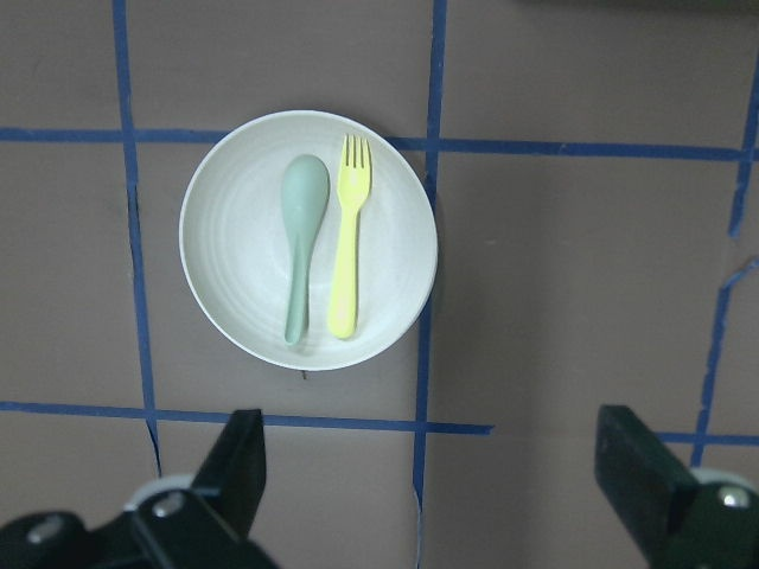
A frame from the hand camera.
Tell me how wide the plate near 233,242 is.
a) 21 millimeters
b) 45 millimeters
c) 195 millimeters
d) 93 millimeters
c) 195 millimeters

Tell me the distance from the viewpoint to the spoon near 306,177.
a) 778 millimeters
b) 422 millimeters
b) 422 millimeters

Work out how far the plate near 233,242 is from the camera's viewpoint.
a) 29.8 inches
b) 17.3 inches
b) 17.3 inches

